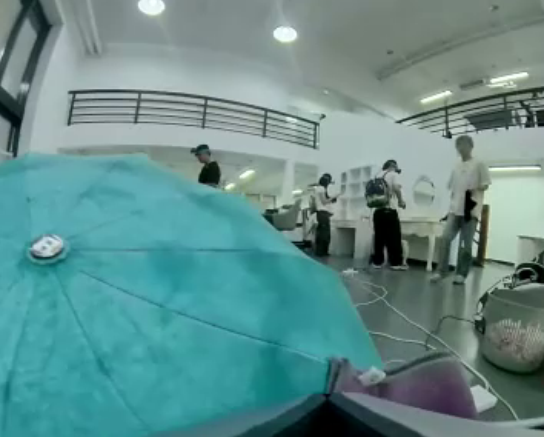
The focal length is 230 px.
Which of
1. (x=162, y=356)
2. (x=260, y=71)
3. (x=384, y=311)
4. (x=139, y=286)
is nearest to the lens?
(x=162, y=356)

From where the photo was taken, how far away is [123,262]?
0.14 m

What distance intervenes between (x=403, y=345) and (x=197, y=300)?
1.13 meters

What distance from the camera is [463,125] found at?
14.193 feet

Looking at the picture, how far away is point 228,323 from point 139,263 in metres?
0.07

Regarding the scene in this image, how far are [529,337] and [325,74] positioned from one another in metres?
7.81

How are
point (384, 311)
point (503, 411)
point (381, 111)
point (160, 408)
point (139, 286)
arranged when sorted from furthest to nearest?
point (381, 111), point (384, 311), point (503, 411), point (139, 286), point (160, 408)

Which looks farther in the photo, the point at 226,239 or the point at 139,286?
the point at 226,239

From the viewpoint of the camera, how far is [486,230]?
3511mm

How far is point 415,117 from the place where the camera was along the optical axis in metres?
5.60

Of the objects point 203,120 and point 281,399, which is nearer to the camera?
point 281,399

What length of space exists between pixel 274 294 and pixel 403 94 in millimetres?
9806

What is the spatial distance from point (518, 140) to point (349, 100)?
507.3cm

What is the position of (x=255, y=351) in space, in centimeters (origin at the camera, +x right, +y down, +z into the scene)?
(-1.3, 8.0, 12.8)

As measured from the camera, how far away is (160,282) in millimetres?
142

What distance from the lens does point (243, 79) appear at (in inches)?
238.46

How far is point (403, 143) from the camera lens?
402.7 cm

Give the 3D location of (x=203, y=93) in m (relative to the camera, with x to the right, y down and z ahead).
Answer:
(-1.714, -3.081, 5.693)

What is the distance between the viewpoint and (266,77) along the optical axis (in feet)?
20.58

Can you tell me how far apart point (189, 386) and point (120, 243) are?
0.10 meters

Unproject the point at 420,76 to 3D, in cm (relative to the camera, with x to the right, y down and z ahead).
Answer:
(446.6, -496.1, 640.2)

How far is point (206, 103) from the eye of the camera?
5683mm

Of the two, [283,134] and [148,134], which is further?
[283,134]
